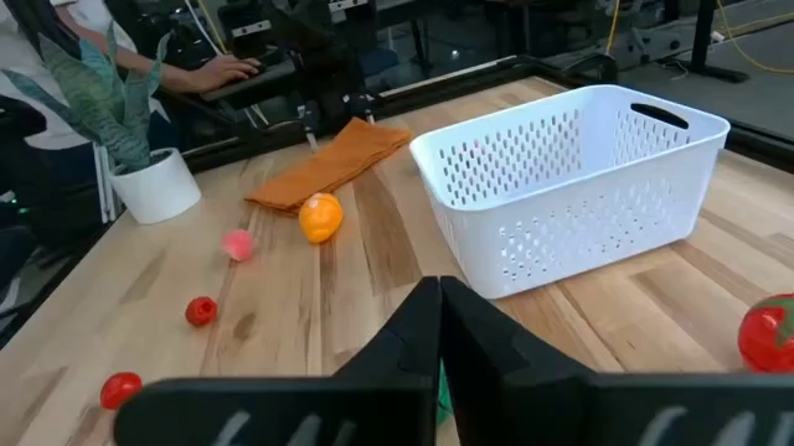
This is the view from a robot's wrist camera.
Looking at the image, is the red tomato near (122, 385) situated on the gripper's left or right? Answer in a sentence.
The answer is left.

Teleop check: in the wrist view, should I jog up or down to line up with the red tomato near (122, 385), and how far? (in centimetres) Tell me briefly.
Should be 14.8 cm down.

